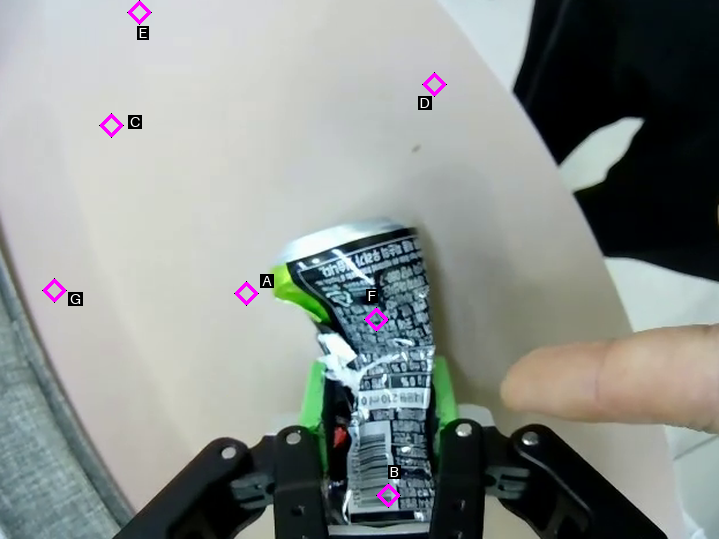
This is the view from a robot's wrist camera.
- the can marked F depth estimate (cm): 12
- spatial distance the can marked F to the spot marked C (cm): 17
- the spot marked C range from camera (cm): 18
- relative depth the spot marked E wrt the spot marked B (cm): 8
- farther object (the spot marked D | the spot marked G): spot marked G
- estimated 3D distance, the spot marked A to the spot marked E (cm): 17
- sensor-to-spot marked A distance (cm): 17
